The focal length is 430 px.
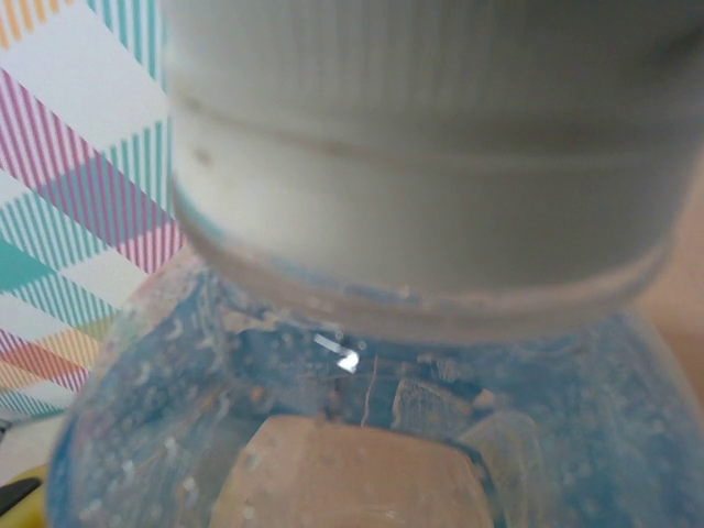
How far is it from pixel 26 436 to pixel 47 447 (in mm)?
83

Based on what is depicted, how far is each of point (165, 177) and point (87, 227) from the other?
0.113 meters

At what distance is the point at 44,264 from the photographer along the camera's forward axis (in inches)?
18.29

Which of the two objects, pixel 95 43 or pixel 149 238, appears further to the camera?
pixel 149 238

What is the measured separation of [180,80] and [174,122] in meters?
0.035

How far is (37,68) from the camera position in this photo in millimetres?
298

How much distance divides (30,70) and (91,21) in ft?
0.216

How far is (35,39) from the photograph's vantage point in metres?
0.283

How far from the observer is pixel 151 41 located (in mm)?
284

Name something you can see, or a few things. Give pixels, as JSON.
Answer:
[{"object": "white-capped clear plastic bottle", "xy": [363, 418]}]

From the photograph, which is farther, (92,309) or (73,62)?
(92,309)

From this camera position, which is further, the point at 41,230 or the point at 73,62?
the point at 41,230

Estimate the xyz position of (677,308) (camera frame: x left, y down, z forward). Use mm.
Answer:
(-200, 26, 259)

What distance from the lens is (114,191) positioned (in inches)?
15.19

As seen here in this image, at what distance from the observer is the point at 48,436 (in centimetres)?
72.7

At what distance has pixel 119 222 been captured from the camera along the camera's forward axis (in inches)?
16.37

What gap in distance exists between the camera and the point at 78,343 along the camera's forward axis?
1.957 feet

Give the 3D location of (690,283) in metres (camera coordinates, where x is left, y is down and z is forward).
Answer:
(-0.190, 0.010, 0.237)
